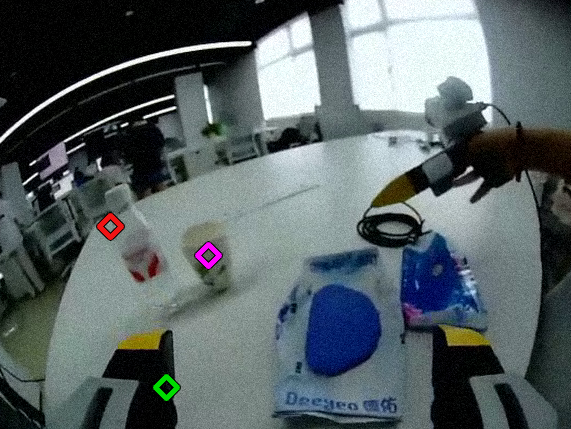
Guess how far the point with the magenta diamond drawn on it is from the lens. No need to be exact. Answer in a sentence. Its depth is about 27 cm.
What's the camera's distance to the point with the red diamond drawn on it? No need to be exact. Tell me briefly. 65 cm.
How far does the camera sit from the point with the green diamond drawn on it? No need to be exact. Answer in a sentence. It's about 6 cm away.
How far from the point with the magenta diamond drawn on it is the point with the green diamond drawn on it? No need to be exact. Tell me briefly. Roughly 21 cm.
